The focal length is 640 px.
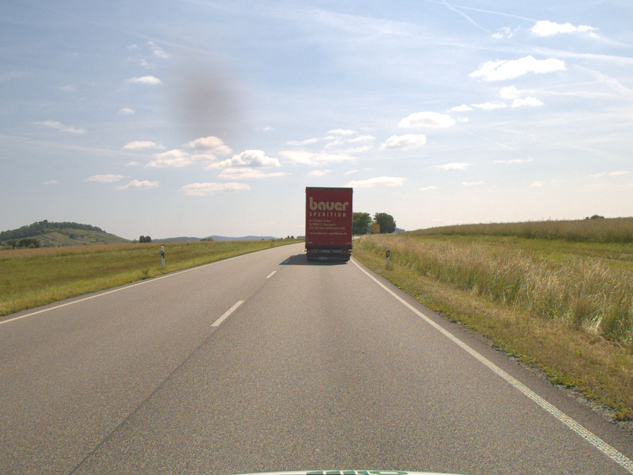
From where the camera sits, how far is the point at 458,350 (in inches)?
342

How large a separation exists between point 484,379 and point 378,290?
36.0 feet

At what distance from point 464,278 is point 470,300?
167 inches

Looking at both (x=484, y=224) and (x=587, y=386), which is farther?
(x=484, y=224)

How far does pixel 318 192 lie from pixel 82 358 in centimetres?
2625

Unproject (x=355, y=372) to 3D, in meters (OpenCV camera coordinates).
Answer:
(0.43, 1.45, 7.18)

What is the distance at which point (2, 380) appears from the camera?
266 inches

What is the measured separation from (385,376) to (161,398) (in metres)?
2.45

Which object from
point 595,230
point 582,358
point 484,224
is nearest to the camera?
point 582,358

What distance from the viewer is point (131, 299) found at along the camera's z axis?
1521 centimetres

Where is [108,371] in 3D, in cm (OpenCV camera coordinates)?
(-232, 143, 716)

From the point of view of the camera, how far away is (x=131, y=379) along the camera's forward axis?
669 cm

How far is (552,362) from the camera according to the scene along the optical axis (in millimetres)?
7669

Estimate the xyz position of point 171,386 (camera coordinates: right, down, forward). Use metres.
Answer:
(-1.45, 1.41, 6.39)

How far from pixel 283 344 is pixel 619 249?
21.7 meters

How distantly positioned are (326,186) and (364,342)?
81.7 ft

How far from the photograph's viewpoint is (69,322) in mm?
11264

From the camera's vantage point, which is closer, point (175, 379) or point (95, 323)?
point (175, 379)

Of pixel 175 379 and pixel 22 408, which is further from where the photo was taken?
pixel 175 379

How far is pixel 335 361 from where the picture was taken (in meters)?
7.78

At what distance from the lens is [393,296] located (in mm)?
16139

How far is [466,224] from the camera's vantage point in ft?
218

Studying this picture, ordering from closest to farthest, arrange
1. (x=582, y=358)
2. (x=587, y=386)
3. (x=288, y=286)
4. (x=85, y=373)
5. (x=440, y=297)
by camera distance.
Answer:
(x=587, y=386), (x=85, y=373), (x=582, y=358), (x=440, y=297), (x=288, y=286)
